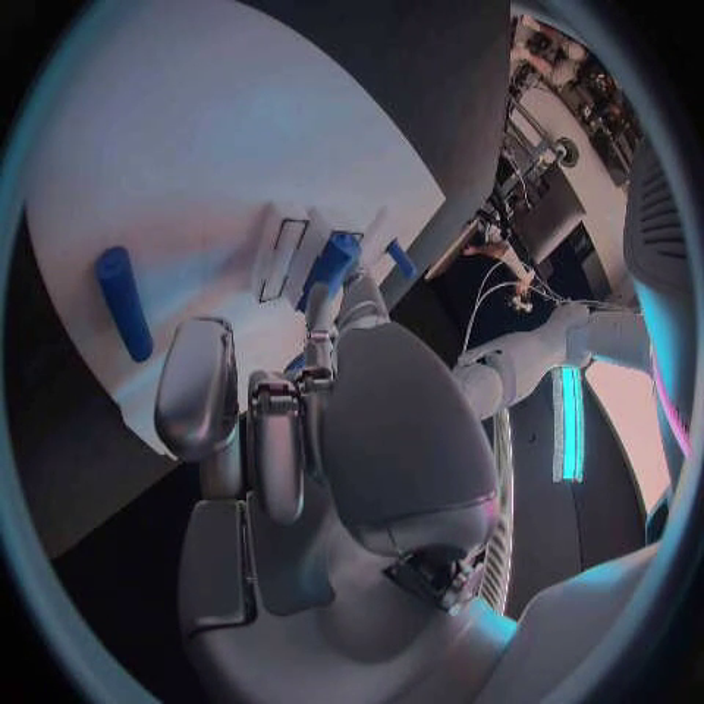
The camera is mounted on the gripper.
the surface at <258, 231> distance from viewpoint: 10 centimetres
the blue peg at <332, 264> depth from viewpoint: 12 centimetres
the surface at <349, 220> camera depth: 14 centimetres
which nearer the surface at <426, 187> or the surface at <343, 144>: the surface at <343, 144>
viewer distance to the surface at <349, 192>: 12 centimetres
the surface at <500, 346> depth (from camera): 31 centimetres
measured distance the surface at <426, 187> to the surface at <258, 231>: 19 centimetres
